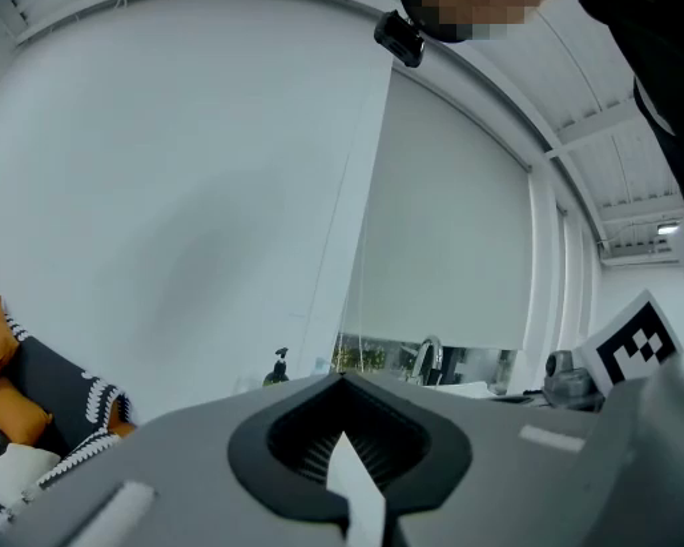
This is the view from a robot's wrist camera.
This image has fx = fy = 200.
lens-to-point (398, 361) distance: 86.5 cm
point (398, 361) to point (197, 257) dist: 88.2 cm
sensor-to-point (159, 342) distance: 42.3 cm
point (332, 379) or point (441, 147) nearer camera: Point (332, 379)
